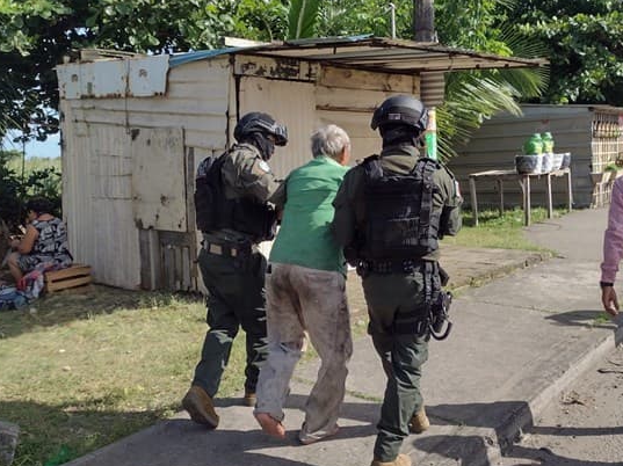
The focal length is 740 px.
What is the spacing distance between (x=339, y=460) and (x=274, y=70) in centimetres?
441

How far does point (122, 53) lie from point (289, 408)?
5.21m

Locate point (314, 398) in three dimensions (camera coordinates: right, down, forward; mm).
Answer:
(20, 882, 3952)

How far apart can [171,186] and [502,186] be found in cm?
925

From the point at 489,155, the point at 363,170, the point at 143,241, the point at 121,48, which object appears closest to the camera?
the point at 363,170

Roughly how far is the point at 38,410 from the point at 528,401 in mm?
3041

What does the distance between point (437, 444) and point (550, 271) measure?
5.30m

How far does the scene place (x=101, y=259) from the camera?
327 inches

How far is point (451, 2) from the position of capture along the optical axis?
11.3 m

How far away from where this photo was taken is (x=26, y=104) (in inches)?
424

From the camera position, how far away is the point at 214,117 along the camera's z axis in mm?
6983

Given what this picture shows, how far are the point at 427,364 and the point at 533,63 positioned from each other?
3.54m

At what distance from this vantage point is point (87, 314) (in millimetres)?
7143

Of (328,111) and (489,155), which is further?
(489,155)

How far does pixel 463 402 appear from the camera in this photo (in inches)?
180

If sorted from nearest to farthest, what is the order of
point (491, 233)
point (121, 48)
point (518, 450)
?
point (518, 450) < point (121, 48) < point (491, 233)

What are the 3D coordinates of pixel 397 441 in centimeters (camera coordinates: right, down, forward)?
(41, 98, 348)

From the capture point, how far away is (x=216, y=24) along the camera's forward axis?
9.98m

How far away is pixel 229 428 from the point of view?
426 centimetres

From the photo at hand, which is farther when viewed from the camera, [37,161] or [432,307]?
[37,161]

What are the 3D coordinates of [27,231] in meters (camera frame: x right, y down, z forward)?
(-3.20, -0.02, 8.47)

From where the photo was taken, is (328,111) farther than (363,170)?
Yes

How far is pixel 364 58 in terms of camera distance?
297 inches
